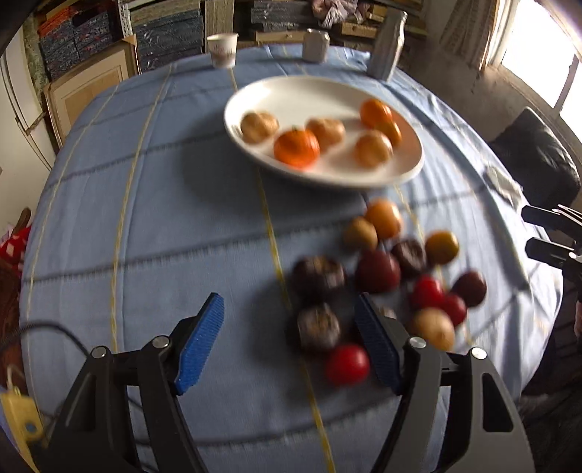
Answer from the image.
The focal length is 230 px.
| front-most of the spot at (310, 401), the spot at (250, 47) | The spot at (310, 401) |
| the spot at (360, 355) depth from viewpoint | 13.5cm |
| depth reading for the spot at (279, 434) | 11.8cm |
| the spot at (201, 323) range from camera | 8.3cm |
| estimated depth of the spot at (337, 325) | 15.1cm |
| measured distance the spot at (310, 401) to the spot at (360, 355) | 5.1cm |
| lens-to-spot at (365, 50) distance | 105.3cm |
